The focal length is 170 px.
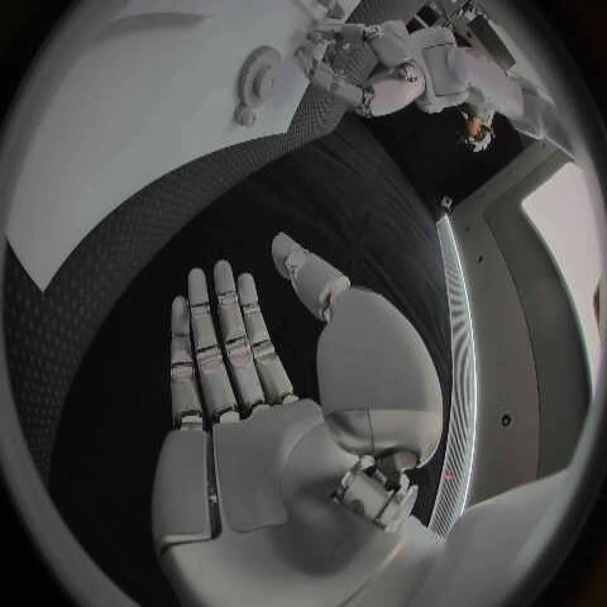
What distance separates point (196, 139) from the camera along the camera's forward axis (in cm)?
12.5

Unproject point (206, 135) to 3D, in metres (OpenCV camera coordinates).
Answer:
(-0.098, -0.142, 0.133)

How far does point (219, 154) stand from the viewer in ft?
0.590

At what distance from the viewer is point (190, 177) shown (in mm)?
160

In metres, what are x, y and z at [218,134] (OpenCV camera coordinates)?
(-0.091, -0.153, 0.145)

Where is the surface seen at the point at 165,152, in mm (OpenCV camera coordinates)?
(-119, -107, 101)

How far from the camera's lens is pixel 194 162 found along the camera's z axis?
15.1cm

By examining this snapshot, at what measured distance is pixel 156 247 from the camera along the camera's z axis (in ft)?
0.567

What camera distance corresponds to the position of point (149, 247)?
6.32 inches

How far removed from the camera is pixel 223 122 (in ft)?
0.453

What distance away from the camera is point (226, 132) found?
0.505 feet

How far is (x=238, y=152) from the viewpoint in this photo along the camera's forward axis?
0.211 meters
